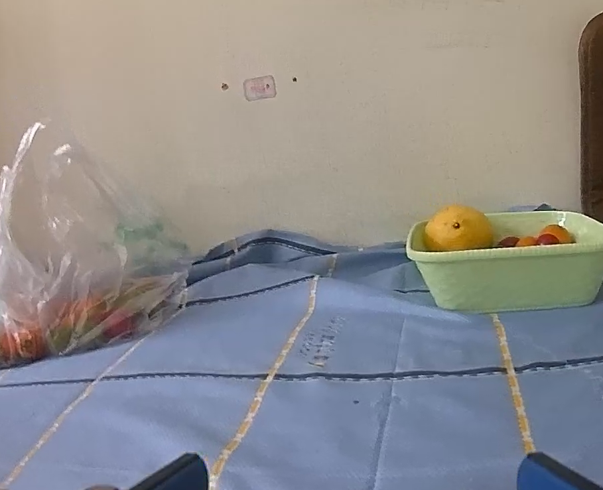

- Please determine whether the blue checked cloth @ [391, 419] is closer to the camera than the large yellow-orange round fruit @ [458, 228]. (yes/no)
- Yes
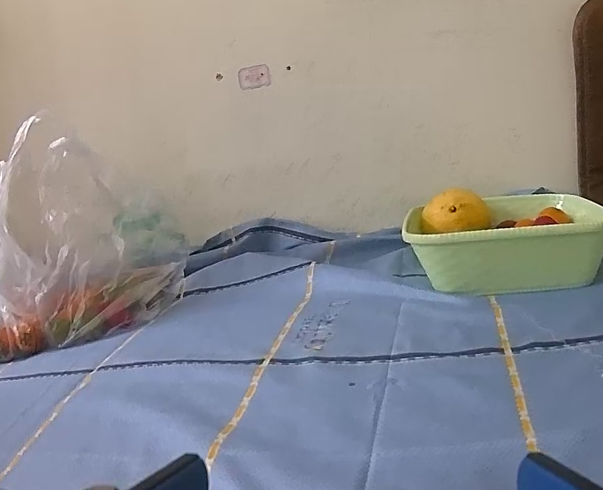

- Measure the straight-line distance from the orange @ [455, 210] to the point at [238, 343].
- Roughly 22.6cm in a straight line.
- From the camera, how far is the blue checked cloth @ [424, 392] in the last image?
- Maybe 25.1cm.
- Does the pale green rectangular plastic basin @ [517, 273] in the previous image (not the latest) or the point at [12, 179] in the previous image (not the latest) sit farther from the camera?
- The point at [12, 179] in the previous image (not the latest) is the farther one.
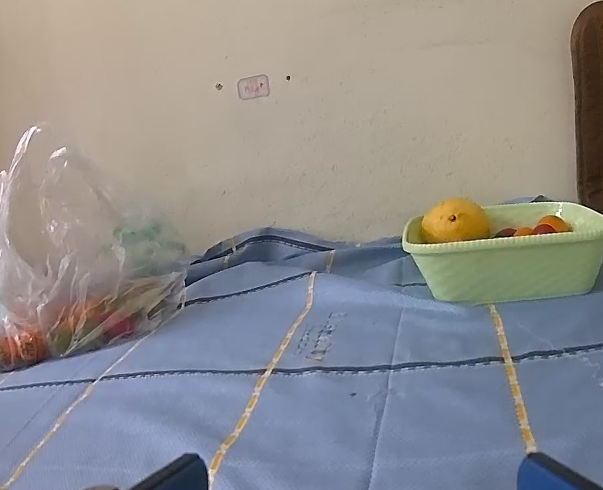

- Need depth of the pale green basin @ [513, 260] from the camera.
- About 33.5cm.
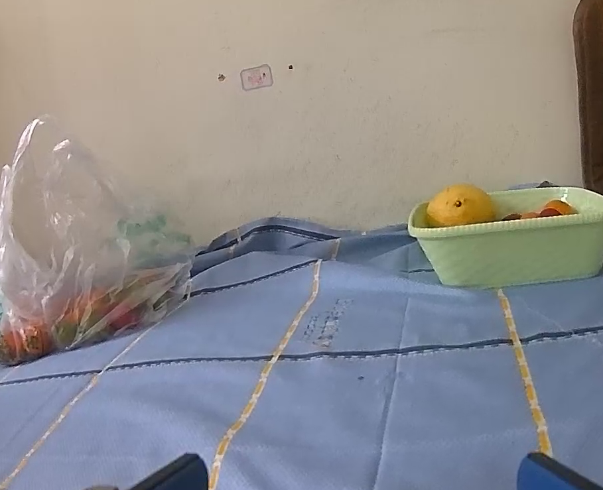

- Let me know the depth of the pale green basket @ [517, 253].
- Maybe 33.7cm.
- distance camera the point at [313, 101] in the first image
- About 52.4cm from the camera.
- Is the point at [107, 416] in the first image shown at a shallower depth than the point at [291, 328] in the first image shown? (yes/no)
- Yes
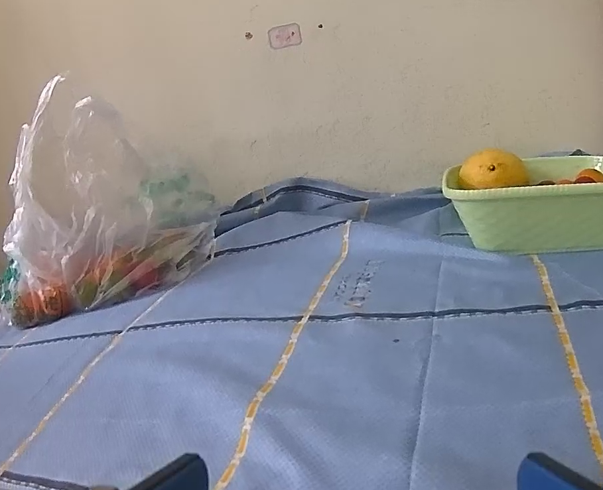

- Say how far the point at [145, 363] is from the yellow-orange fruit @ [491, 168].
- Roughly 32.7cm in a straight line.
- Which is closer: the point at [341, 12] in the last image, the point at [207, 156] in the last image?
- The point at [341, 12] in the last image, by the look of it.
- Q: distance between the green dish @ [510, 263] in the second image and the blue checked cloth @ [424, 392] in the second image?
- I get 14.0cm.
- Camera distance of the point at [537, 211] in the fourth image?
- 46.4cm or so.
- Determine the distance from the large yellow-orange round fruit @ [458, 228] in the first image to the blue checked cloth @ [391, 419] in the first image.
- About 23.6cm.
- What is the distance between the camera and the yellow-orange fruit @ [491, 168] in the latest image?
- About 41.8cm from the camera.
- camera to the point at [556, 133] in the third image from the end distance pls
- 49.2cm, roughly.
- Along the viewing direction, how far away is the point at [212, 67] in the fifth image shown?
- Close to 52.8cm.
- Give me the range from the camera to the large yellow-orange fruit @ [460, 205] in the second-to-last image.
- It's about 43.7cm away.
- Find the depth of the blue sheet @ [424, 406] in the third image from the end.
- Depth: 24.9cm.
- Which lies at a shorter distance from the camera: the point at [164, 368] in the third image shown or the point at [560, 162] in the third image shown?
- The point at [164, 368] in the third image shown is closer to the camera.
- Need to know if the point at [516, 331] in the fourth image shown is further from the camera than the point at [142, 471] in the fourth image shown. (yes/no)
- Yes
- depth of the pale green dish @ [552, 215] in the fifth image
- The pale green dish @ [552, 215] in the fifth image sits about 31.8cm away.
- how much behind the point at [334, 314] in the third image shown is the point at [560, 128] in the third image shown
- Approximately 9.5cm.
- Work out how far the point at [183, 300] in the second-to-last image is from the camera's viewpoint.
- It's roughly 50.4cm from the lens.
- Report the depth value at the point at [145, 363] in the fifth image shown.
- Its depth is about 31.1cm.
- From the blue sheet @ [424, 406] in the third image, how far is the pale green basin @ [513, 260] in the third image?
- It comes to 14.5cm.
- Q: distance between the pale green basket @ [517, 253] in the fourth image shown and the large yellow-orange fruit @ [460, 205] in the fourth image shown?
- 10.9cm or so.
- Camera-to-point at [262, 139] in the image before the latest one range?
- 54.6cm, roughly.
